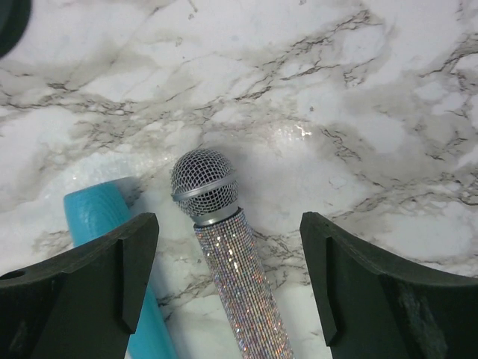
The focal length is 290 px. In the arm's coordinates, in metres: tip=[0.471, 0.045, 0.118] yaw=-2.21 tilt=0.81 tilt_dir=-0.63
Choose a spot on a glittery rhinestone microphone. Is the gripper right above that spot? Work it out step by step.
Glittery rhinestone microphone: at (203, 179)
Spot straight below the gripper: (232, 204)
Offset right in the image ≈ -0.019 m
Offset up in the image ≈ 0.018 m
Image right, in the arm's axes = (cos(yaw), sin(yaw)) = (cos(-2.21), sin(-2.21)) = (-0.597, -0.803)
Image up, in the arm's axes = (-sin(yaw), cos(yaw)) = (0.803, -0.597)
Move = offset right × image right + offset up × image up = -0.019 × (-0.597, -0.803) + 0.018 × (0.803, -0.597) = (0.026, 0.005) m
Goal = tip + move = (0.471, 0.045) + (0.026, 0.005) = (0.497, 0.050) m
Length of the move = √(0.026² + 0.005²) = 0.026 m
Lined up (within 0.02 m)? 0.026 ≥ 0.02, so no
